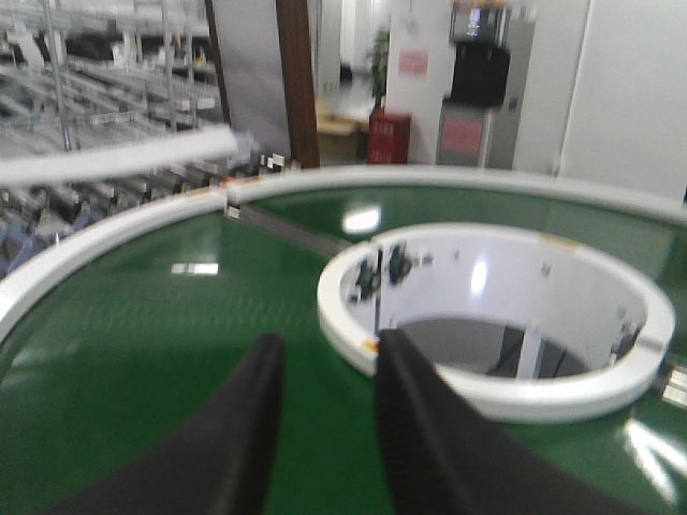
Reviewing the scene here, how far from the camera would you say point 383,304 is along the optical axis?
3.884ft

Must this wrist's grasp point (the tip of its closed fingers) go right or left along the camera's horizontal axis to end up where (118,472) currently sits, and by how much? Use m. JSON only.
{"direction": "left", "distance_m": 0.026}

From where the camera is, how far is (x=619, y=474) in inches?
24.21

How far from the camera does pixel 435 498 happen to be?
70 mm

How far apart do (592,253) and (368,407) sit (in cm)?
66.2

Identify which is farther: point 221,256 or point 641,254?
point 641,254

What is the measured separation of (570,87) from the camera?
3.543 m

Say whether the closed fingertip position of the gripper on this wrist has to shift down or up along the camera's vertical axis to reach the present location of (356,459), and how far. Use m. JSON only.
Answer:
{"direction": "down", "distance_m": 0.234}

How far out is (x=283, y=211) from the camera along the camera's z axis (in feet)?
4.720

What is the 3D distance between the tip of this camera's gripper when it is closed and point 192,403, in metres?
0.645

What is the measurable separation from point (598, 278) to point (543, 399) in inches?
18.68

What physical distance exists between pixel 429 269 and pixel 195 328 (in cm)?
57.3

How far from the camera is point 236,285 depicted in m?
1.019

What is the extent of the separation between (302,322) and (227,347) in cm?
13.7

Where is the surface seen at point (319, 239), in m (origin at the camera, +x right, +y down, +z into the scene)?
(-0.022, 0.009, 1.253)

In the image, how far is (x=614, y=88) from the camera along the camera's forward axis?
3405mm

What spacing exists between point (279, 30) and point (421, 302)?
1183 millimetres

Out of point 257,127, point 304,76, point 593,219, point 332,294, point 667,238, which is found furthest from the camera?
point 257,127

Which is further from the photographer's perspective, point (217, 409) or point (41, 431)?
point (41, 431)

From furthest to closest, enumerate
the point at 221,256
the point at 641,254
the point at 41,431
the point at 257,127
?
1. the point at 257,127
2. the point at 641,254
3. the point at 221,256
4. the point at 41,431

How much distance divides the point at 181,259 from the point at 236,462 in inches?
43.20

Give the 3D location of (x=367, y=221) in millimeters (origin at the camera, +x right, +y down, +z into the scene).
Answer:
(102, -38, 1390)

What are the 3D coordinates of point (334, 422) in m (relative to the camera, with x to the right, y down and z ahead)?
(0.007, 0.240, 0.684)

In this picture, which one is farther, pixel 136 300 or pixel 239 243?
pixel 239 243

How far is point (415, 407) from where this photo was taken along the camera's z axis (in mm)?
85

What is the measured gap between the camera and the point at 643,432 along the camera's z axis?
2.220 feet

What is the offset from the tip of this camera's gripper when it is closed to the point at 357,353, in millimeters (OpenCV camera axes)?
(43, 142, 653)
